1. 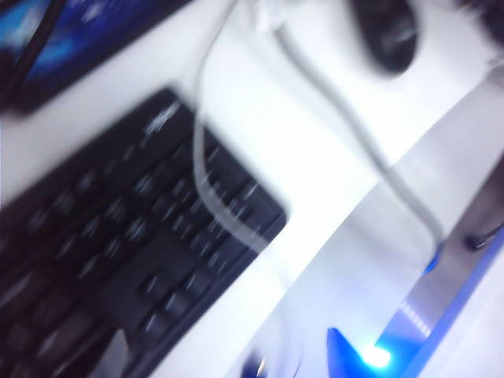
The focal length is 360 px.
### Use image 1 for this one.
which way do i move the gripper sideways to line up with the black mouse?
right

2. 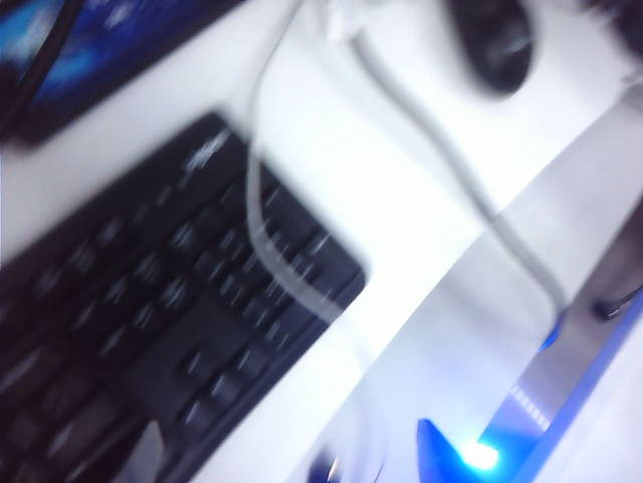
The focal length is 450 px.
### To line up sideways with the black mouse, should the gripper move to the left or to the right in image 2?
right

